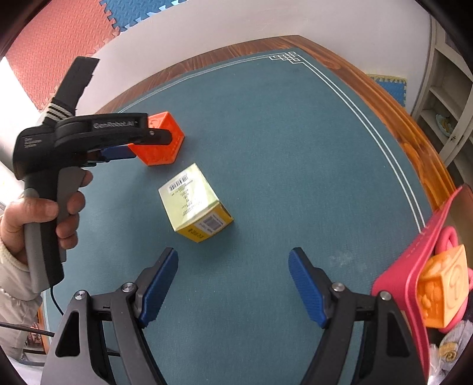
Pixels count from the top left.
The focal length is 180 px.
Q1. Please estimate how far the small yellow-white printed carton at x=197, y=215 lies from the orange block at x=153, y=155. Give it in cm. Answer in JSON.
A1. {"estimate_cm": 14.0}

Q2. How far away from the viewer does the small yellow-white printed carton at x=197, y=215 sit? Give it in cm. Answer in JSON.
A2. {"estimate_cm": 14.2}

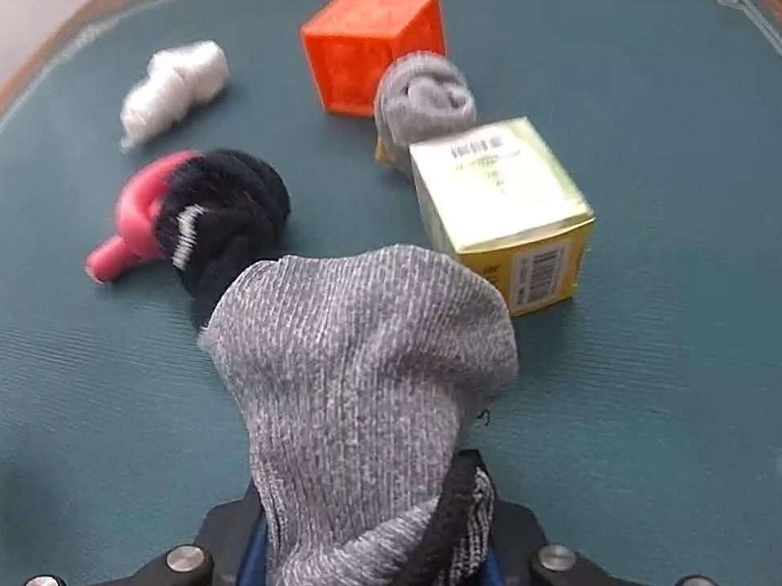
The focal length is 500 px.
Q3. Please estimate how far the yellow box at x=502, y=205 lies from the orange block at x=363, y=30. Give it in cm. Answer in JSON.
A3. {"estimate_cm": 12.6}

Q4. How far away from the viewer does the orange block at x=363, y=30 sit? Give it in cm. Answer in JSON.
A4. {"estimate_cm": 20.0}

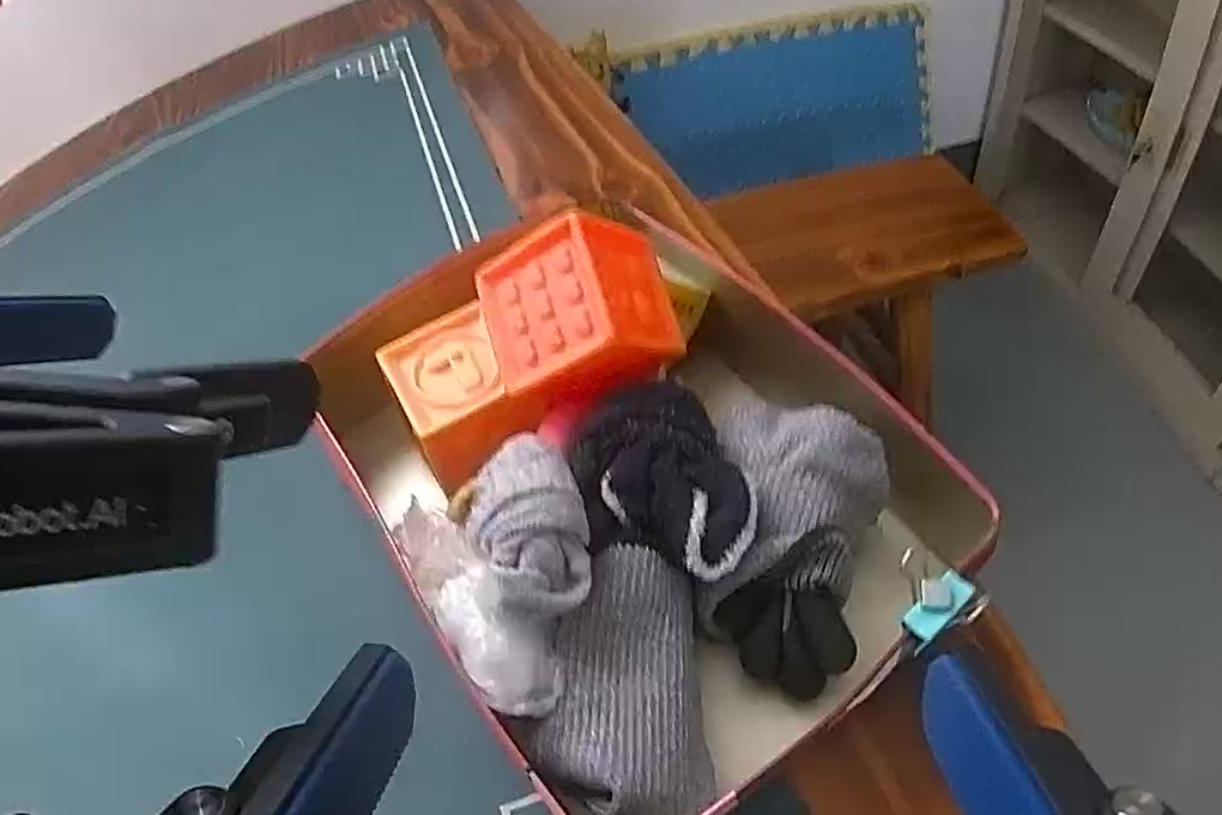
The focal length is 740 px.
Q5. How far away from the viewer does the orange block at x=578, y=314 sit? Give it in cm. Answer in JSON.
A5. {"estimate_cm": 25.3}

